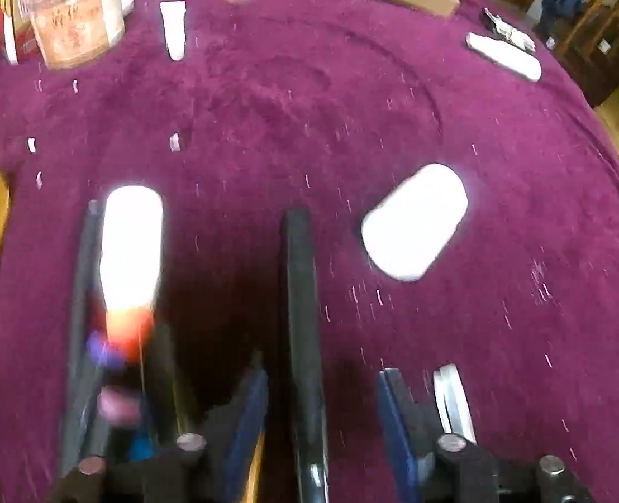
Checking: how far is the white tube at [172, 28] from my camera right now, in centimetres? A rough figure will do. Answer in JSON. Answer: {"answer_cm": 23}
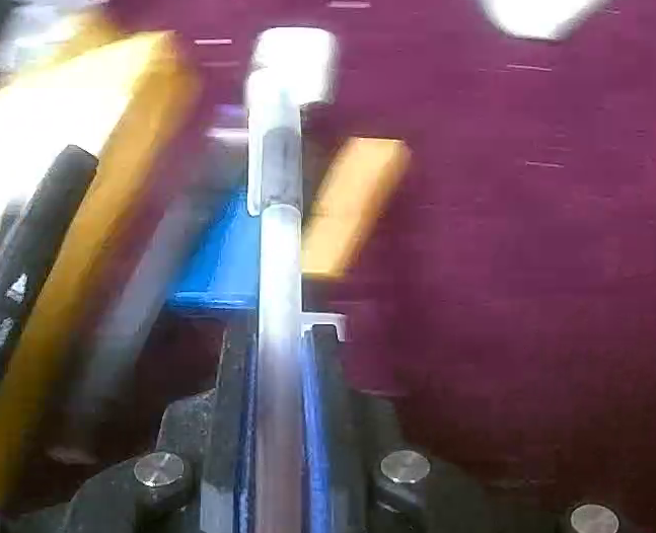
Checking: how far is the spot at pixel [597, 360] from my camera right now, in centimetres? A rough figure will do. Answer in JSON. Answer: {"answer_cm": 16}
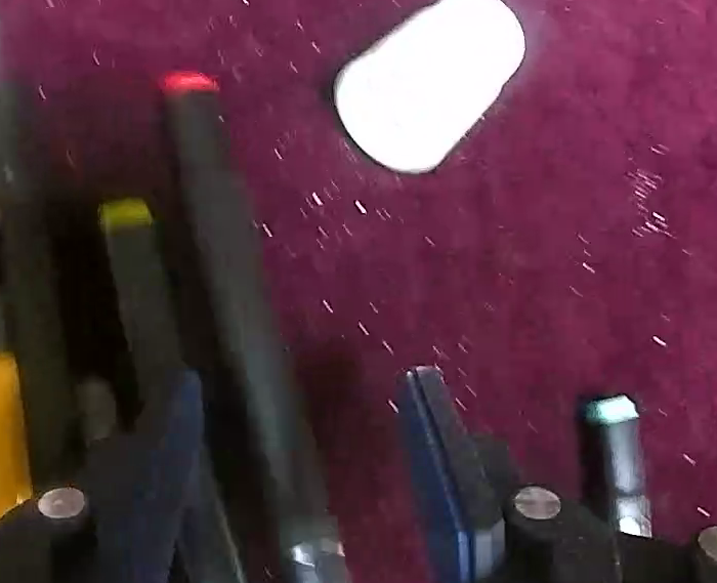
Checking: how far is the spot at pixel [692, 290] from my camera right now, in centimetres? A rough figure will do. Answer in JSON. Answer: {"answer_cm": 22}
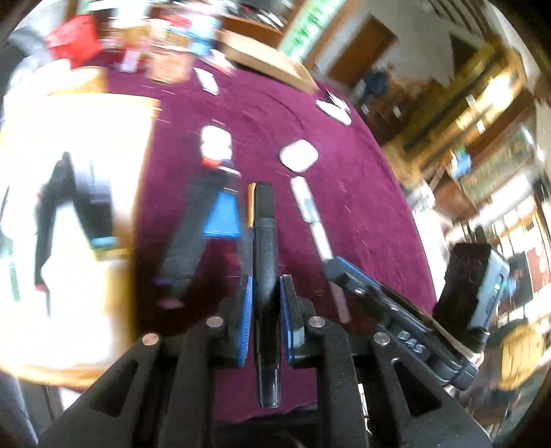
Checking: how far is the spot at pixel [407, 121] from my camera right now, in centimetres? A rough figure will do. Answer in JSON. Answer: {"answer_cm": 239}
